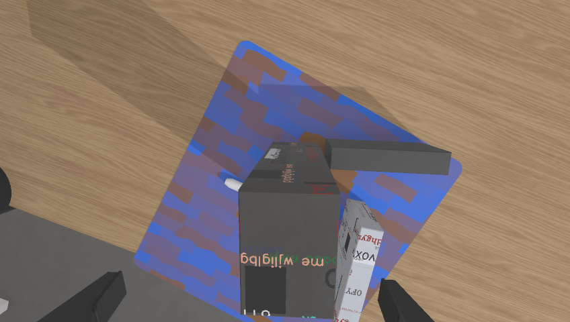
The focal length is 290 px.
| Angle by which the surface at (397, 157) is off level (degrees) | 0 |
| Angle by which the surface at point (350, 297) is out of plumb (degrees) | 90 |
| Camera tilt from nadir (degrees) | 12 |
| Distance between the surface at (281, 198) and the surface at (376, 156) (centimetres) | 16 |
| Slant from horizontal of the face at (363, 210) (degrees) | 90 |
